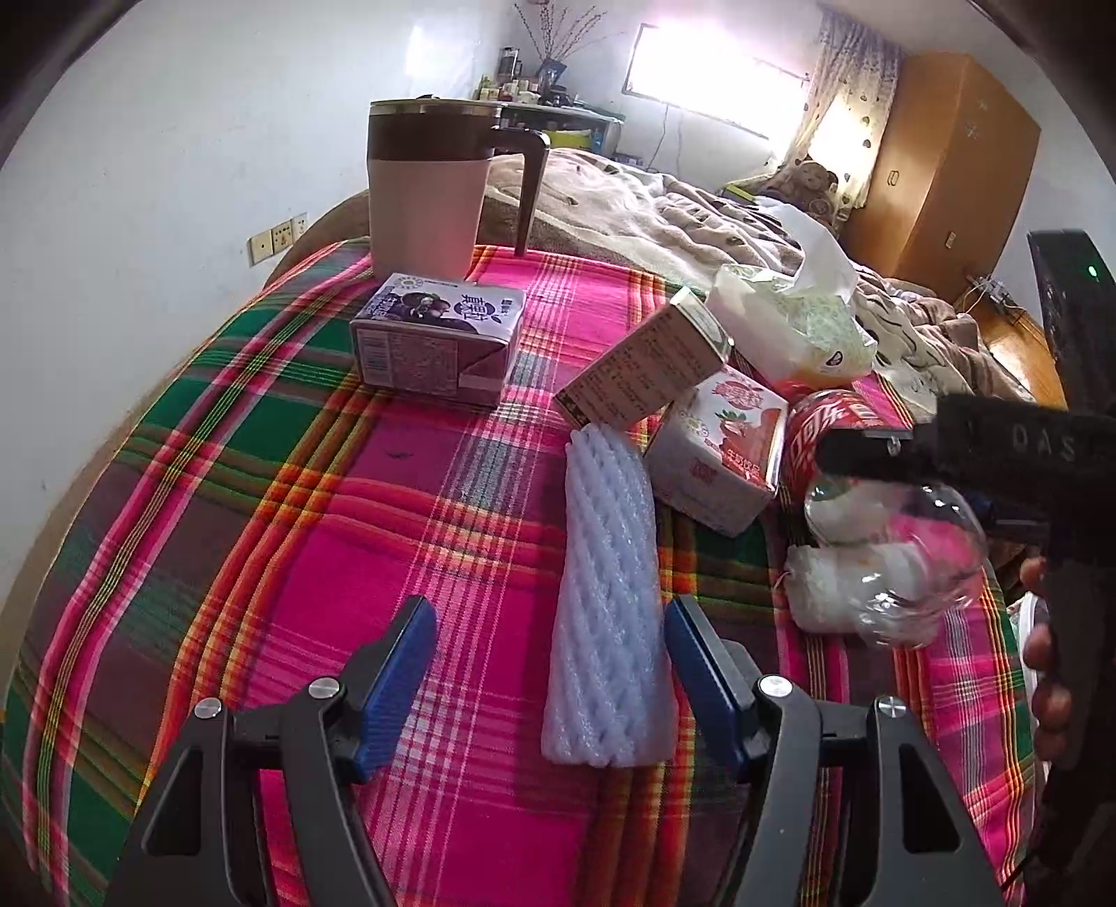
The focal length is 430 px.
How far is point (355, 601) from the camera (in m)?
0.124
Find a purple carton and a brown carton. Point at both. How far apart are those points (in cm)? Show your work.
Purple carton: at (440, 342), depth ≈ 16.4 cm
Brown carton: at (649, 370), depth ≈ 15.2 cm
Gap across the image ≈ 8.3 cm
Depth gap = 16.4 - 15.2 = 1.2 cm
Total distance = √(gap across the image² + depth gap²) = √(8.3² + 1.2²) = 8.4 cm
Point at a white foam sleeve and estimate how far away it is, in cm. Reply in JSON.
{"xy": [607, 601], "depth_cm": 11.7}
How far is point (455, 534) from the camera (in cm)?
14.8
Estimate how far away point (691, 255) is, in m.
0.581
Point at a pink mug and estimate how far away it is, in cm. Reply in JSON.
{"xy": [433, 189], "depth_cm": 20.4}
